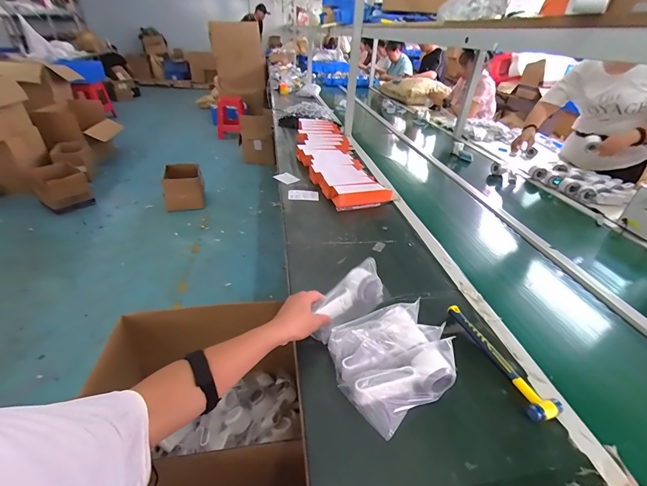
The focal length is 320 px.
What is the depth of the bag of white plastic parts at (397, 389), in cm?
51.1
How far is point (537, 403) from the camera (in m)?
0.580
